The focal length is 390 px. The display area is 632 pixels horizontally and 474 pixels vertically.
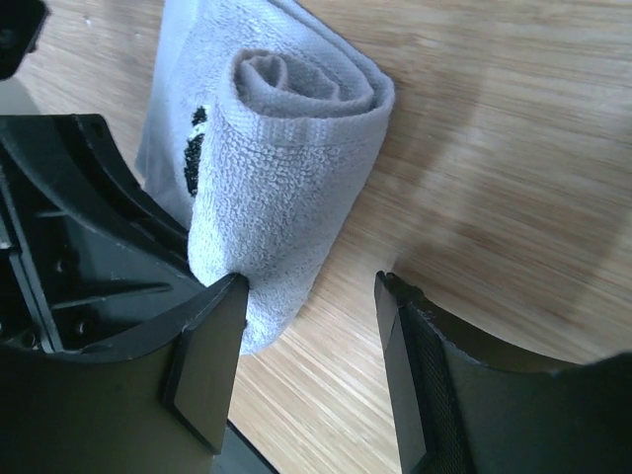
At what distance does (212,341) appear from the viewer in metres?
0.104

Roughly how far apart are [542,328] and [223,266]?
108 mm

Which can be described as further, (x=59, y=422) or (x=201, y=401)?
(x=201, y=401)

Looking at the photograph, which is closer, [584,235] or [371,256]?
[584,235]

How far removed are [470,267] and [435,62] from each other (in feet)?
0.211

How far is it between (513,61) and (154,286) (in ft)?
0.493

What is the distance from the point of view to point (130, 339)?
0.273 ft

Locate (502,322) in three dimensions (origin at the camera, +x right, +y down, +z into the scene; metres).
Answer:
(0.060, 0.028, 0.125)

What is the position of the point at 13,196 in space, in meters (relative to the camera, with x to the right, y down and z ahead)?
(-0.113, -0.015, 0.142)

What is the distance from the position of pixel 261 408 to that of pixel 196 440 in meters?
0.182

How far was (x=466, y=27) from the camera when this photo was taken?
0.343 feet

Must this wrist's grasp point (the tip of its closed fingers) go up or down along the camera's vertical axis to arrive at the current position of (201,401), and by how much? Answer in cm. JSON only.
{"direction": "down", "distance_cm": 2.3}

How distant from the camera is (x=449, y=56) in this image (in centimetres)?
11.0

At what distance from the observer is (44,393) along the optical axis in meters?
0.046

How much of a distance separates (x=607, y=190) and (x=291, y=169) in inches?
3.31

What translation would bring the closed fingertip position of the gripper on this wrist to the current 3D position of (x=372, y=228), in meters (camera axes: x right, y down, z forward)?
(0.024, -0.021, -0.001)

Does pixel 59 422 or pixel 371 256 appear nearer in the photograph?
pixel 59 422

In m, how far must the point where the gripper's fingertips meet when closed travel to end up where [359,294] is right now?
0.026

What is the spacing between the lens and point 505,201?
0.113 m

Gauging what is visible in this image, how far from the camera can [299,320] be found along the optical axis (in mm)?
199

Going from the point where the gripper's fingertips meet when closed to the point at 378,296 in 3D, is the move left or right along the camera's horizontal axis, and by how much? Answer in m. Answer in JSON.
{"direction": "right", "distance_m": 0.027}

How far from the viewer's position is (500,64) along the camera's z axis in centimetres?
10.2

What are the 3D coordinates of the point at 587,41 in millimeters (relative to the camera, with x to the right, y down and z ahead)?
(62, -45, 89)

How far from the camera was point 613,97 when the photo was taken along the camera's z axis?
0.291 feet

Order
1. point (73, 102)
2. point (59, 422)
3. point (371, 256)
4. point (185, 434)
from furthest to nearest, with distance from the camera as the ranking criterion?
point (73, 102) → point (371, 256) → point (185, 434) → point (59, 422)

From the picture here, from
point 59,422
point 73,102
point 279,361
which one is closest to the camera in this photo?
point 59,422

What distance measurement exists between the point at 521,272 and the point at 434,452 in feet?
0.201
